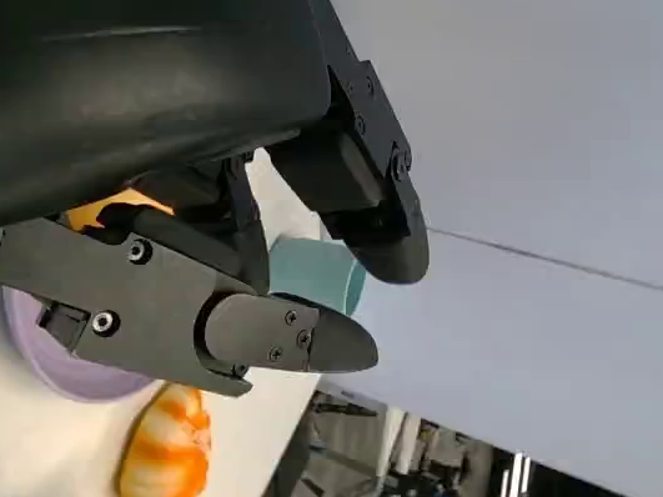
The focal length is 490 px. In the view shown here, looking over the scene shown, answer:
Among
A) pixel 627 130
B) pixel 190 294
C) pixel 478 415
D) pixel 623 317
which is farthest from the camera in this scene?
pixel 478 415

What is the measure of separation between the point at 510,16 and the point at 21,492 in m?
0.478

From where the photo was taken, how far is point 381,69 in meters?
0.480

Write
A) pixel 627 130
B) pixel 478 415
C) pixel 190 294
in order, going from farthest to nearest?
1. pixel 478 415
2. pixel 627 130
3. pixel 190 294

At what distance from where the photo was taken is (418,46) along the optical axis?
45.1 cm

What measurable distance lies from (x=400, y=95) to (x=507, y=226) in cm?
17.8

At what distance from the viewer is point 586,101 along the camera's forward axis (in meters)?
0.413

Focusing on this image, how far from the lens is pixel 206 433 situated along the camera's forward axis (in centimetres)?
40.2

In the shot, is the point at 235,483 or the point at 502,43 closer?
the point at 502,43

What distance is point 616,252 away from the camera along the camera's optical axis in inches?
18.75

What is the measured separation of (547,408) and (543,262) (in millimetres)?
234

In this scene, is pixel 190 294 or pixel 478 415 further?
pixel 478 415

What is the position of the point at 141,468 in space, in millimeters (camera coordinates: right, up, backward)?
(-133, -156, -347)

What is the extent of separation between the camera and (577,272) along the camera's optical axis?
0.508m

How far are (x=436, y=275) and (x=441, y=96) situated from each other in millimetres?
222

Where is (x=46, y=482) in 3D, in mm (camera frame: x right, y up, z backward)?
(-168, -138, -290)

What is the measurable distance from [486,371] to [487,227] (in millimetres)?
227

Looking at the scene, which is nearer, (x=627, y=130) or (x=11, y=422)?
(x=11, y=422)

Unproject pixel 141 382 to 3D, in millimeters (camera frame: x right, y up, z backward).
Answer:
(-122, -87, -318)

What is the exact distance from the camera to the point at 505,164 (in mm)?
479

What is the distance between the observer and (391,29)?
453 mm

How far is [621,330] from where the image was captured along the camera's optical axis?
52.1cm

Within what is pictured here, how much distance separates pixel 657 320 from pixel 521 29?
32.4 centimetres
